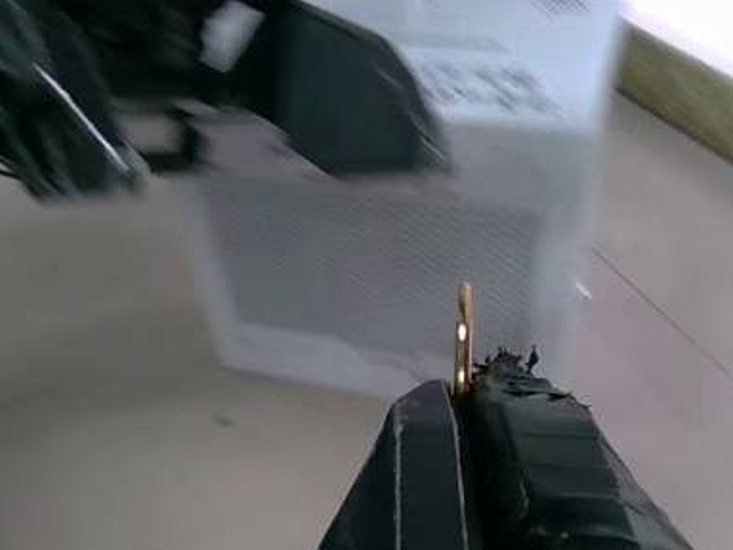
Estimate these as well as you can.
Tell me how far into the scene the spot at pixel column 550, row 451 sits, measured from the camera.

69 mm

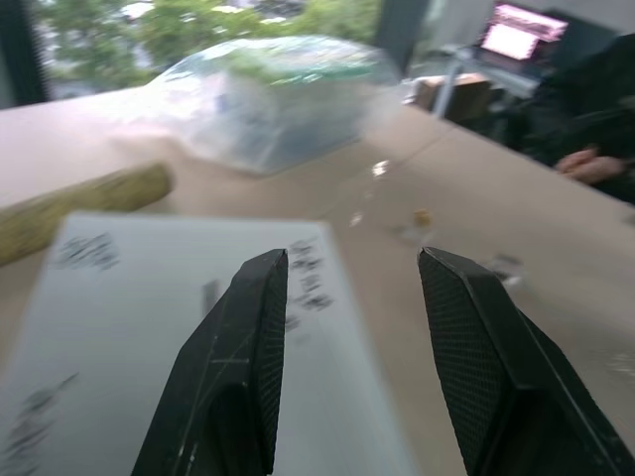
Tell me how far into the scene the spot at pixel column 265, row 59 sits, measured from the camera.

471 mm

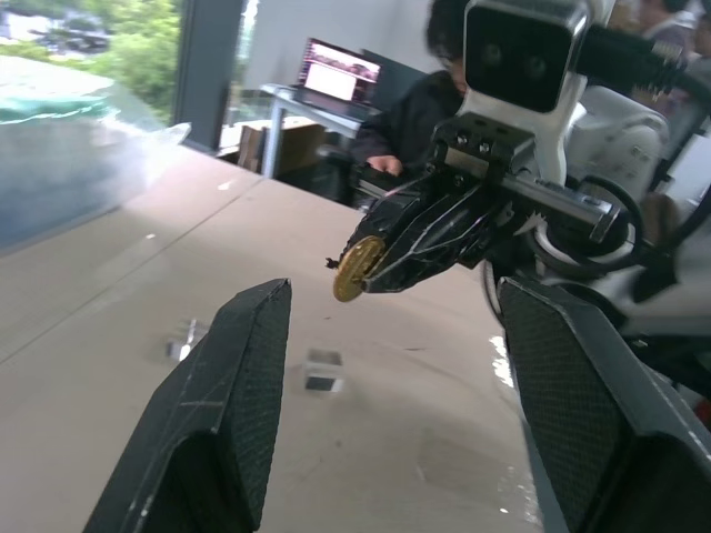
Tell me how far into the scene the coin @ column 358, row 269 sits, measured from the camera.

146 mm

